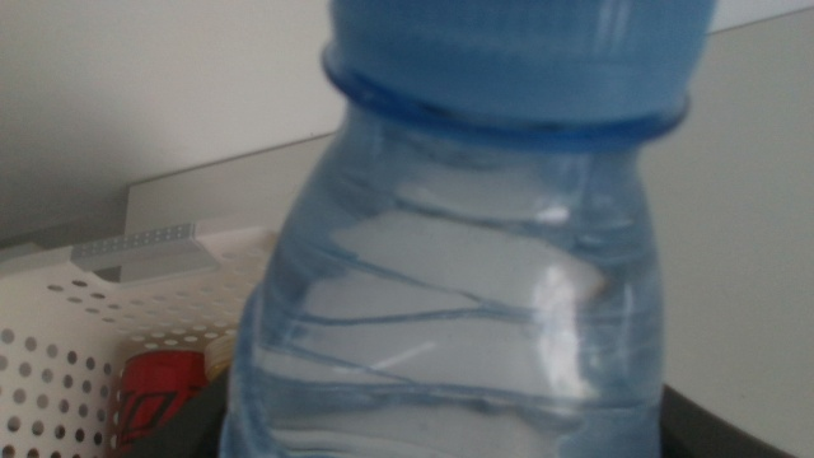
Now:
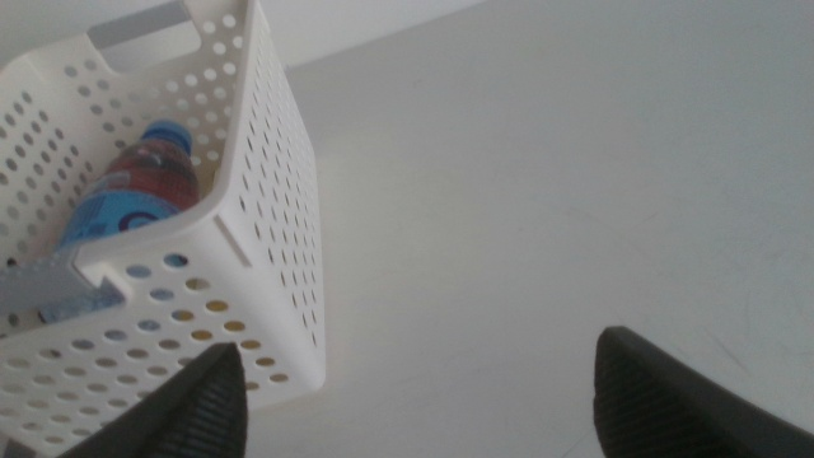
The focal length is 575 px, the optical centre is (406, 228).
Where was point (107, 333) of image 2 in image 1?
out of view
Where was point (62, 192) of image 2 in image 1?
[65, 409]
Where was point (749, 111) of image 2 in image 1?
out of view
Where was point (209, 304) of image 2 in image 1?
out of view
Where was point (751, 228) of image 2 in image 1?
out of view
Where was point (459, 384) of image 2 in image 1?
out of view
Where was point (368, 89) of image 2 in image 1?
hidden
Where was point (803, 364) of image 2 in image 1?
out of view
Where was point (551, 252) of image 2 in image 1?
out of view
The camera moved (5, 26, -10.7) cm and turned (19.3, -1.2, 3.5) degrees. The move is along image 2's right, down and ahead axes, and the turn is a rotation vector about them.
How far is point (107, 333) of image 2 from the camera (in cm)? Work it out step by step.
Same point in image 1: out of view, so can't triangulate
Depth ≈ 25.3 cm
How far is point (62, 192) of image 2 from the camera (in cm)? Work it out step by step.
Same point in image 1: (65, 409)
Lens distortion: small
Without the rotation = (65, 409) rotated by (-19.3, 1.2, -3.5) degrees = (37, 679)
Parallax in y = 679 - 192 = 487 px
Pixels from centre = 679 - 228 = 451 px
Depth = (focal length * move down - pixels from centre * move ahead) / parallax = (575 * 26 - 451 * (-10.7)) / 487 = (14950 - (-4825.7)) / 487 = 19775.7 / 487 = 40.6 cm
